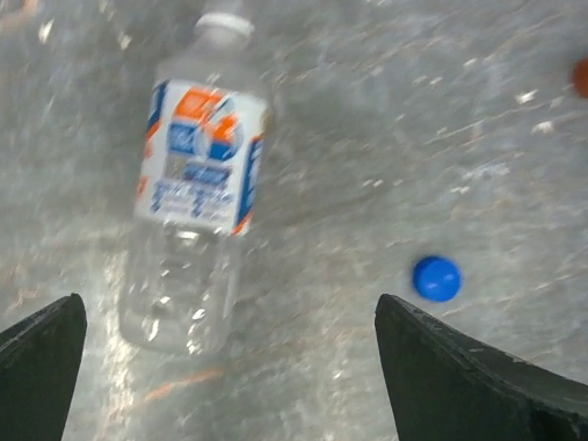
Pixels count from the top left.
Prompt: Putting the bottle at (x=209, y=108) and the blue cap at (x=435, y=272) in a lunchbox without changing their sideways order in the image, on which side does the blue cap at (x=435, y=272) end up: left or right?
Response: right

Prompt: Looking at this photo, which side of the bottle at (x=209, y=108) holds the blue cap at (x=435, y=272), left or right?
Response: right

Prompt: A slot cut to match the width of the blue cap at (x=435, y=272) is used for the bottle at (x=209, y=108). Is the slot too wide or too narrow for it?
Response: too narrow

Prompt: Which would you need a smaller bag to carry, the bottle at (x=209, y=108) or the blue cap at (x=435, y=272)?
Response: the blue cap

